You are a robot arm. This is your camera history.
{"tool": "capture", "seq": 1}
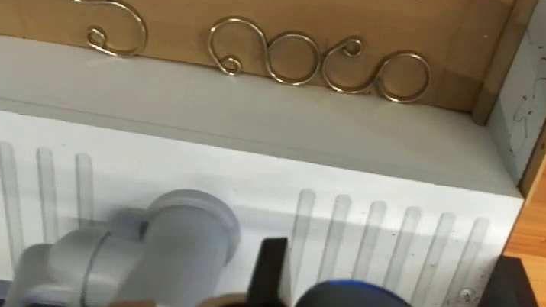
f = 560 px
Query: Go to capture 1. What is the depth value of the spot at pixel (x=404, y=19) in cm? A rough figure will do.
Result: 34
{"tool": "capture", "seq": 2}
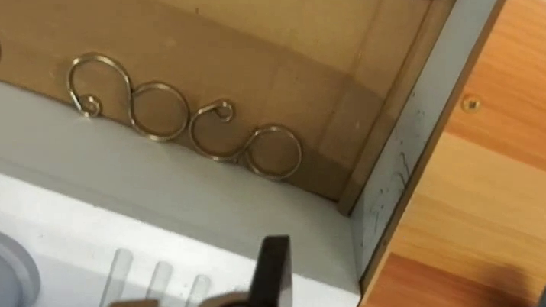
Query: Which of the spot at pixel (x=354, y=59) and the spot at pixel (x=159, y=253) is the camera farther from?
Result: spot at pixel (x=354, y=59)
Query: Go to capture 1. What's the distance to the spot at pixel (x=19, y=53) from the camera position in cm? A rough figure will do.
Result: 37
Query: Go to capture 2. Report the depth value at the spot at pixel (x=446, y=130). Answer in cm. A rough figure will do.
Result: 24
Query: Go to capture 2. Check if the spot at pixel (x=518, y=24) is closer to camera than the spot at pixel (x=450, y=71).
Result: Yes
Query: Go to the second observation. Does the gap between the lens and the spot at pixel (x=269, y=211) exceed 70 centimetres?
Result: No
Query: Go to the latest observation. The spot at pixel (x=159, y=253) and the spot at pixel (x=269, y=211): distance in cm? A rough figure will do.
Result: 7
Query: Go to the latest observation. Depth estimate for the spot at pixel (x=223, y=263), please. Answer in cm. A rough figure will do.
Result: 27
